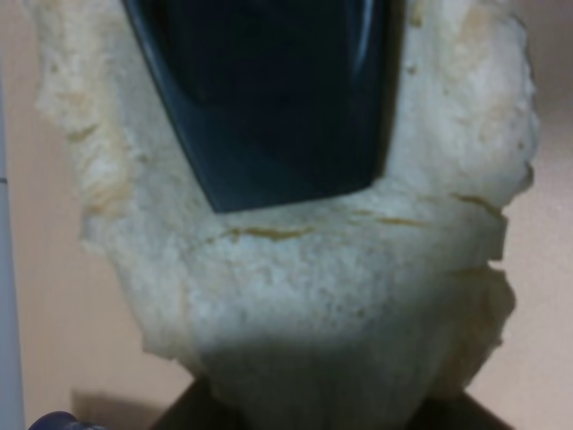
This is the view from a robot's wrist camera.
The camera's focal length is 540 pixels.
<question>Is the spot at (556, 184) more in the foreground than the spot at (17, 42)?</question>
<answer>yep</answer>
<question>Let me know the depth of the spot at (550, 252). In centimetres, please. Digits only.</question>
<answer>26.4</answer>
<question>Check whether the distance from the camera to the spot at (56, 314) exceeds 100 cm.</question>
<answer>nope</answer>
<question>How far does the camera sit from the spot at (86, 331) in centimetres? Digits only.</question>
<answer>44.6</answer>
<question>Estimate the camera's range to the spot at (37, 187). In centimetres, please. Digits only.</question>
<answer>44.8</answer>
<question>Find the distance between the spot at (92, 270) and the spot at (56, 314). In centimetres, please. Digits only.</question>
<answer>6.2</answer>
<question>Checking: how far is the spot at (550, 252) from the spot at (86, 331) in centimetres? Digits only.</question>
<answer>35.0</answer>
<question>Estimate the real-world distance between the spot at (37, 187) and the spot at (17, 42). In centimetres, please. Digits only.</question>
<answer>11.3</answer>
